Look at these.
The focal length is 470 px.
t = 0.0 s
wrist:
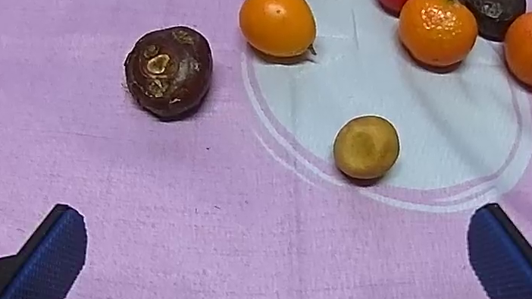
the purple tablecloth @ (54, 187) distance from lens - 0.18 meters
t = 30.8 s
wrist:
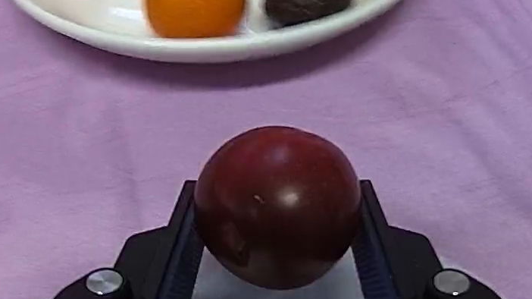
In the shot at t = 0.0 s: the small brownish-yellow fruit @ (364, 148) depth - 0.18 meters
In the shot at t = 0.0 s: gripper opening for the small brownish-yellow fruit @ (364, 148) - 0.03 meters
